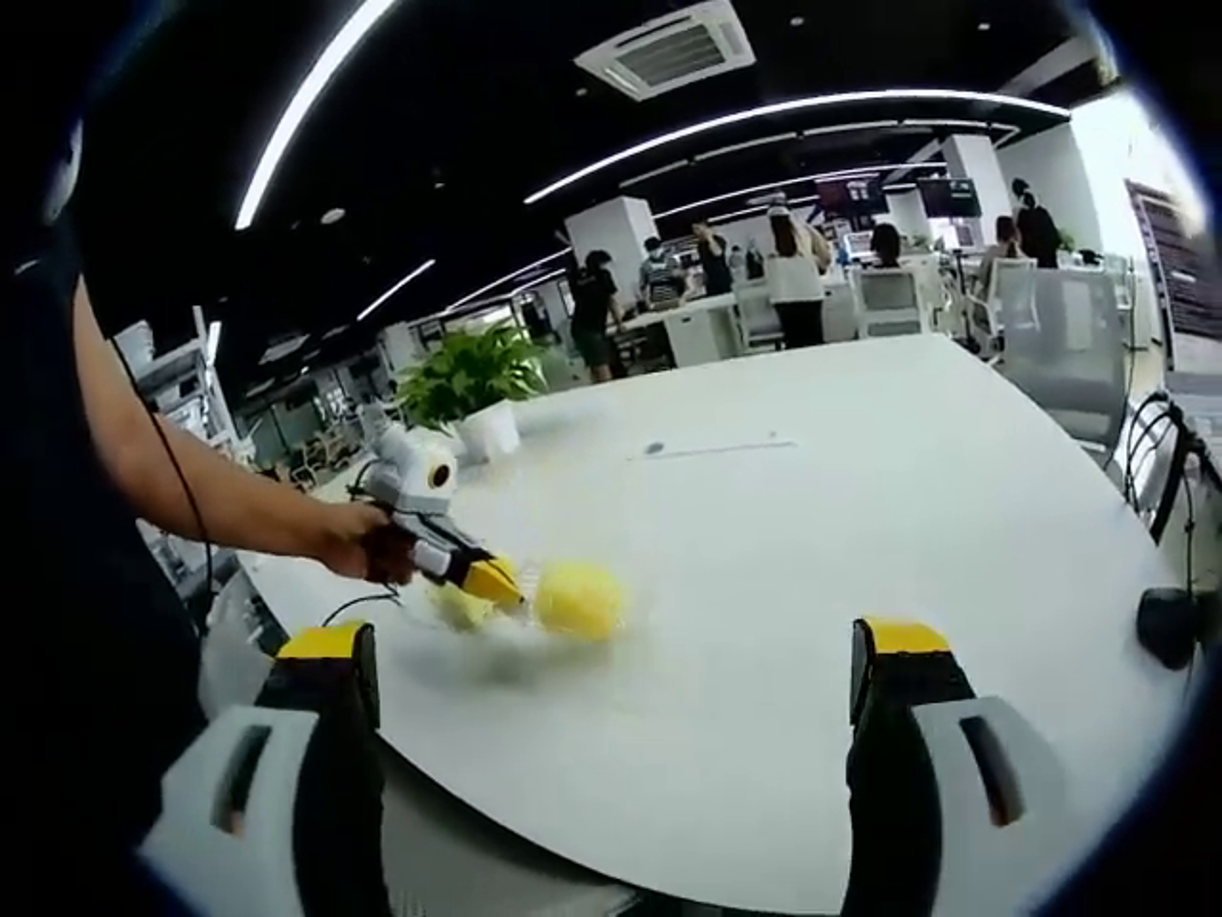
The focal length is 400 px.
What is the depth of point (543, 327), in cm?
557.4
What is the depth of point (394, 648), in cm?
39.4
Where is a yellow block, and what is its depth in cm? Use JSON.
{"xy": [577, 600], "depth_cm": 30.7}
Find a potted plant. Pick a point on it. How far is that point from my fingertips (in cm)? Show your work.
Where the fingertips would meet: pixel (648, 615), depth ≈ 12.8 cm
Potted plant: pixel (472, 375), depth ≈ 85.7 cm
Forward = object depth - fingertip depth = 85.7 - 12.8 = 72.9 cm
Right of the fingertips ≈ -33.2 cm
Down from the fingertips ≈ -22.8 cm
Total distance = sqrt(forward^2 + right^2 + down^2) = sqrt(72.9^2 + (-33.2)^2 + (-22.8)^2) = 83.3 cm
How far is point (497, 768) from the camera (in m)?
0.229
